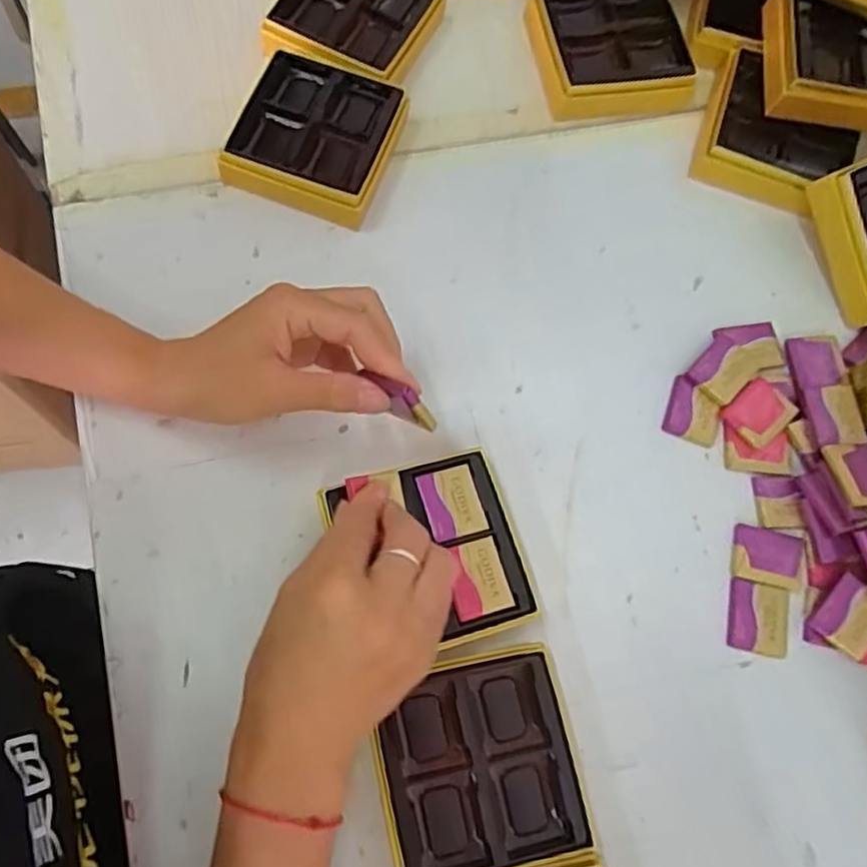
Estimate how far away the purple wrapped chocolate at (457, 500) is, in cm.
36.6
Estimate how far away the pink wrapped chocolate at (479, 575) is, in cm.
35.5
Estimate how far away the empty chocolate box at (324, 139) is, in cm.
44.2
